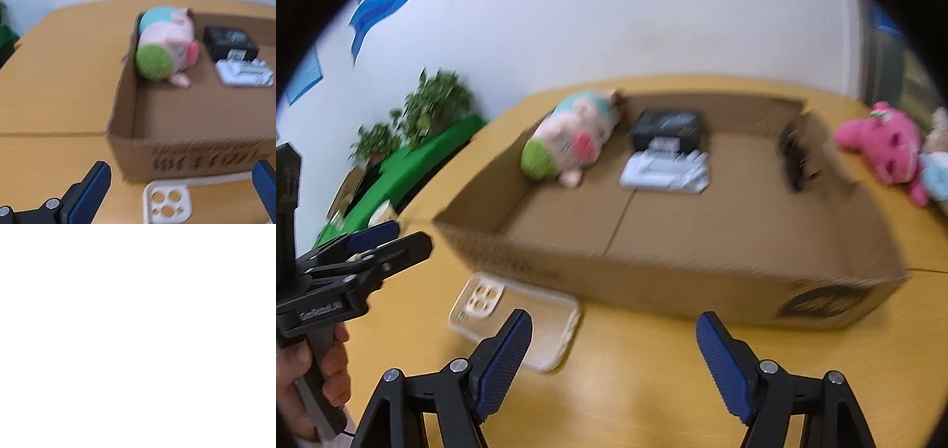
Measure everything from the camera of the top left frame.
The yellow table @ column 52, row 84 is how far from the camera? About 384 mm
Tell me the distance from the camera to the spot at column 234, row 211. About 182 mm
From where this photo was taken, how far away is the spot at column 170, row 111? About 293 mm
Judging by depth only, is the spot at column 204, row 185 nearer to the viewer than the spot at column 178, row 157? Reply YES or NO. NO
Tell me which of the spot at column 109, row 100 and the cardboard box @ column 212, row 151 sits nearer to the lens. The cardboard box @ column 212, row 151
